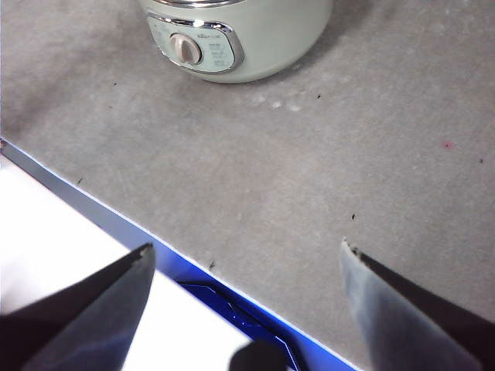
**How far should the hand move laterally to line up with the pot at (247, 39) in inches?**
It's 0.2 inches to the left.

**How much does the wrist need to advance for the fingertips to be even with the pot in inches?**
Approximately 12.0 inches.

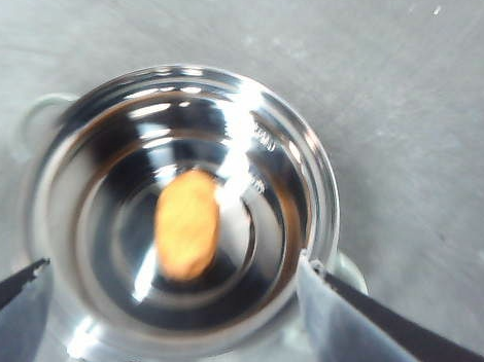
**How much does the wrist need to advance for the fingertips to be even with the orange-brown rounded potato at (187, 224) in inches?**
Approximately 8.7 inches.

